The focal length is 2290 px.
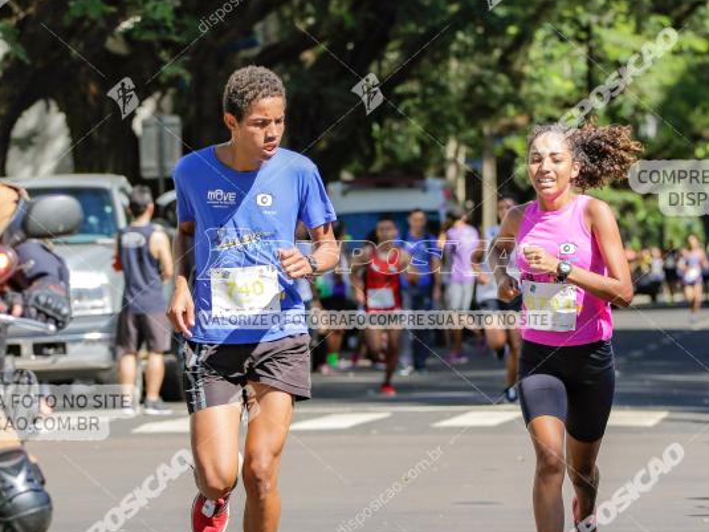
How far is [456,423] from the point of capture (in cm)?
1849

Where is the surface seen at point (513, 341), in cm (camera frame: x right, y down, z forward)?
(137, 65, 1973)

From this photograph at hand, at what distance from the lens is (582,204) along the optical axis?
8.41 m

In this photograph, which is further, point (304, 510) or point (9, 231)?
point (304, 510)

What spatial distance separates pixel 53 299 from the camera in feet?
18.8

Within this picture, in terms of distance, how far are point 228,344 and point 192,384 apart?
181 millimetres

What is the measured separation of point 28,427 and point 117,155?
82.5 ft

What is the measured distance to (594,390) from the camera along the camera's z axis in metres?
8.38

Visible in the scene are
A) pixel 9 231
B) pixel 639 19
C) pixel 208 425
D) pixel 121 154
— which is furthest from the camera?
pixel 639 19

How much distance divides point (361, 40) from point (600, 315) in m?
26.5

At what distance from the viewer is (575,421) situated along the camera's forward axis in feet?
27.8

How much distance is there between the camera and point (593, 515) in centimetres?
865

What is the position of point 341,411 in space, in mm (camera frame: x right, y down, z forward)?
(-119, 1305, 20448)

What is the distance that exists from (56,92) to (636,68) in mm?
16669

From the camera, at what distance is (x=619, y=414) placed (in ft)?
62.8

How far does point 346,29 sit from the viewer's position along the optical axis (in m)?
33.9

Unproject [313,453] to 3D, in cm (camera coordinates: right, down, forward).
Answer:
(-29, 130, 1592)

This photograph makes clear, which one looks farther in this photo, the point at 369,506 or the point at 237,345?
the point at 369,506

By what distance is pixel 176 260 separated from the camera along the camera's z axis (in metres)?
7.92

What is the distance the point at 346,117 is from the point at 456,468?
2096cm

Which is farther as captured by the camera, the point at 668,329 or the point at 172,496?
the point at 668,329

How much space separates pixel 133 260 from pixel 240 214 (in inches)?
467

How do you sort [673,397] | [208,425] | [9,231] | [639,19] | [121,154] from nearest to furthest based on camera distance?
1. [9,231]
2. [208,425]
3. [673,397]
4. [121,154]
5. [639,19]
